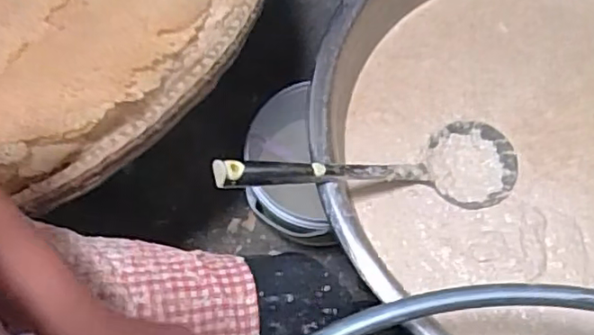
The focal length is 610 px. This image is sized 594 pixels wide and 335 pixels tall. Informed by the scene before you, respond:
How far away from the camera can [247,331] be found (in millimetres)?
506

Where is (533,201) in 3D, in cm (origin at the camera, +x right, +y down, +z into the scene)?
(27.4, 3.9, 71.2)

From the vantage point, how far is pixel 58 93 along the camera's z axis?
0.610 meters

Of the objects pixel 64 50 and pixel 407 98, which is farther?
pixel 407 98

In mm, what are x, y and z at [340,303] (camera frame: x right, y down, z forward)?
(39, 120, 543)

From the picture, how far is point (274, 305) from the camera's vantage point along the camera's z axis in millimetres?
515

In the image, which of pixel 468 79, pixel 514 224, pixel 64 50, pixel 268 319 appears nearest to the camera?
pixel 268 319

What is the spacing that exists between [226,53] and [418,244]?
302 mm

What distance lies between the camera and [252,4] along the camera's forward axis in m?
0.680

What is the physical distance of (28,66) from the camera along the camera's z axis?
62.5 centimetres

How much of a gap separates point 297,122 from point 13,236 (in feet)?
2.305

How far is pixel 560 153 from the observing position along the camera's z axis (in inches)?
28.81

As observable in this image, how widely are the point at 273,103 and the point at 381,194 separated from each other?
10.91 inches

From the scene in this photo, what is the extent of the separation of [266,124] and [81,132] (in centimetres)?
37.9

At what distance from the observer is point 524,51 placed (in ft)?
2.593

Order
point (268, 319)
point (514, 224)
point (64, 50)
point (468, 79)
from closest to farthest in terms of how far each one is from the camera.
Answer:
point (268, 319)
point (64, 50)
point (514, 224)
point (468, 79)

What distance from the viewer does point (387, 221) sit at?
0.711 m

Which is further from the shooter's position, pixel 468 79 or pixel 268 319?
pixel 468 79

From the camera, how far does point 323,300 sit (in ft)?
1.750

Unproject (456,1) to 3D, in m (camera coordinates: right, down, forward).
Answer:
(0.210, -0.218, 0.807)

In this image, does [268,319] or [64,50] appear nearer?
[268,319]

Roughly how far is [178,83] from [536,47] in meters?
0.461

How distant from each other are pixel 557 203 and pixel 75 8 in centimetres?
58.6
